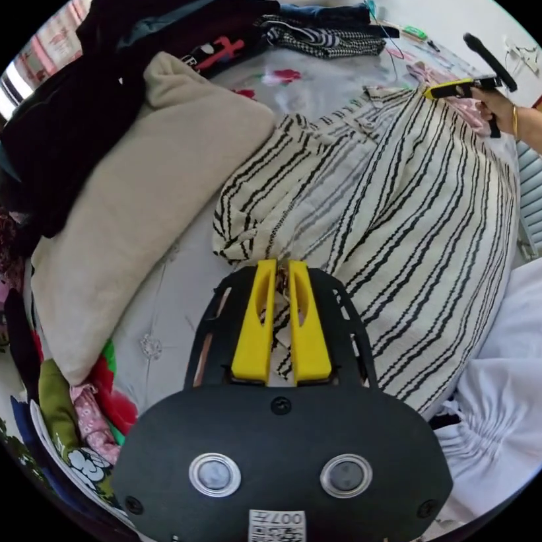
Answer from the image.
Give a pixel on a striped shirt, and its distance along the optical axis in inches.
(388, 216), 8.2 inches
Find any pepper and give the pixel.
no pepper visible
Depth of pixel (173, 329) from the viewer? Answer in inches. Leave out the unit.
8.7
